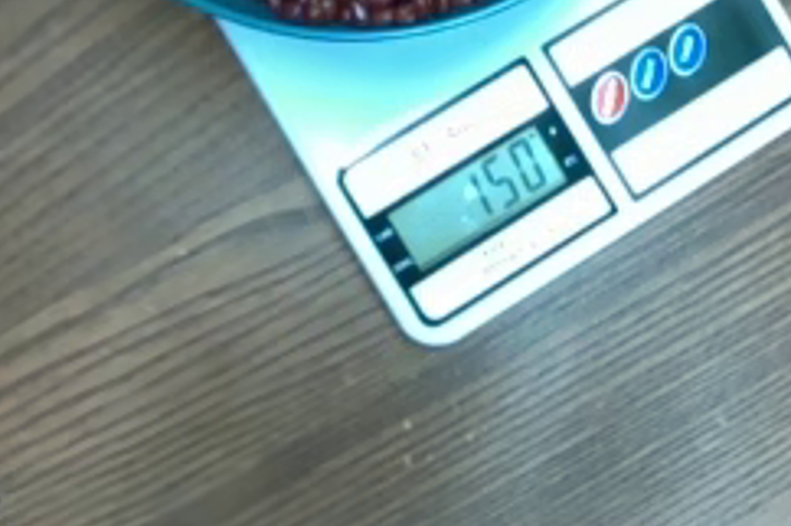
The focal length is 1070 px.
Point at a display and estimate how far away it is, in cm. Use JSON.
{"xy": [511, 174], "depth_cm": 32.3}
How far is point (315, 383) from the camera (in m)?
0.327
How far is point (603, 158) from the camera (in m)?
0.325
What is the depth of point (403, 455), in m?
0.326
